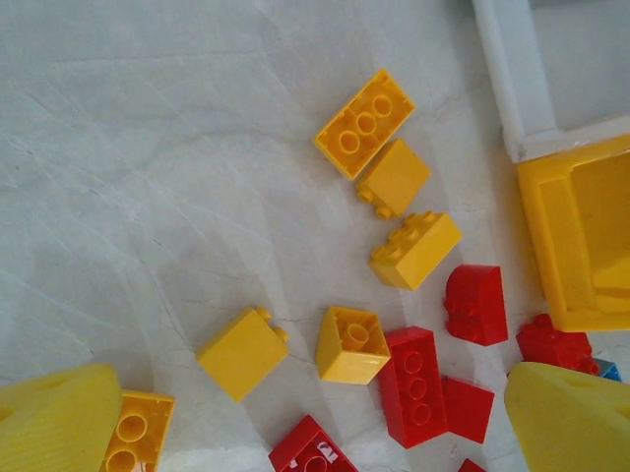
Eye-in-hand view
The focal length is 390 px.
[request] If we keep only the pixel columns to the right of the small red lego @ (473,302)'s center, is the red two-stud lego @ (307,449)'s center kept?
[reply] no
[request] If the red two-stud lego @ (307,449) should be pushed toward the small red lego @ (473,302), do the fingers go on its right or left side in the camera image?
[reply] left
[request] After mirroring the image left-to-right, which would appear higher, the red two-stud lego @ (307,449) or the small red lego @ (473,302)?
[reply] the small red lego
